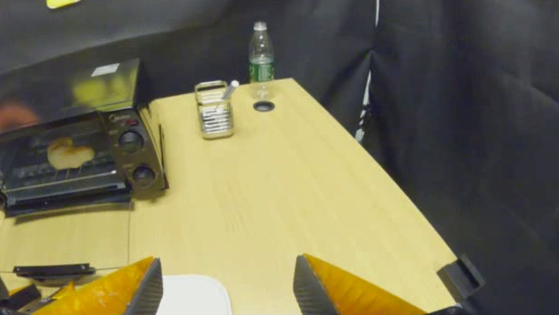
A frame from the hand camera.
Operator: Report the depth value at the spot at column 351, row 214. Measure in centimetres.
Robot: 44.0
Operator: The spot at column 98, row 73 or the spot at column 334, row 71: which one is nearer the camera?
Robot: spot at column 98, row 73
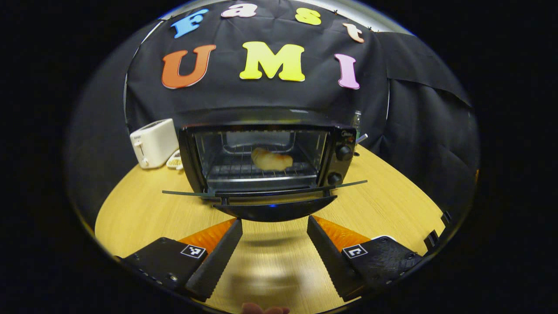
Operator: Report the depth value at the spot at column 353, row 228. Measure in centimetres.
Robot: 22.7
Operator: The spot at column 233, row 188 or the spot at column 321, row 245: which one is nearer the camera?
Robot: spot at column 321, row 245
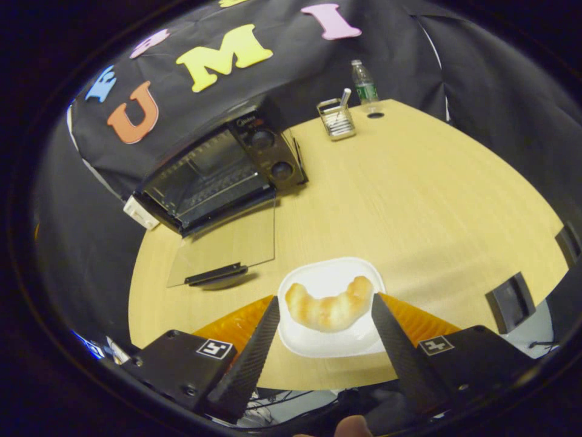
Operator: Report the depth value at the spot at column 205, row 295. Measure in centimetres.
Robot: 29.8
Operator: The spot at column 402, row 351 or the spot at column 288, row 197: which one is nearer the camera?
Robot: spot at column 402, row 351
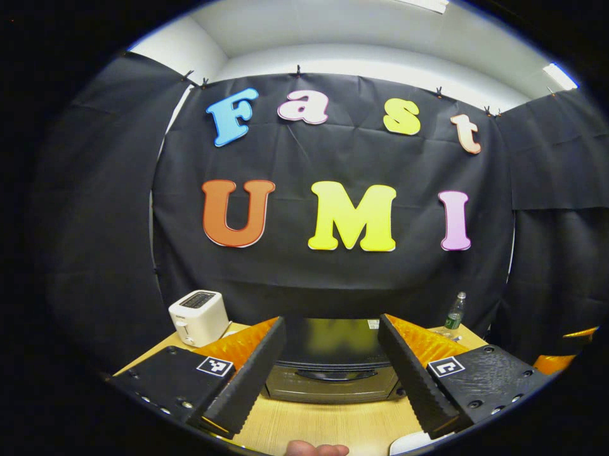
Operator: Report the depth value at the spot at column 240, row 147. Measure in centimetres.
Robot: 76.1
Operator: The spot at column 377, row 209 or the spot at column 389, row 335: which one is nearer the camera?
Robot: spot at column 389, row 335
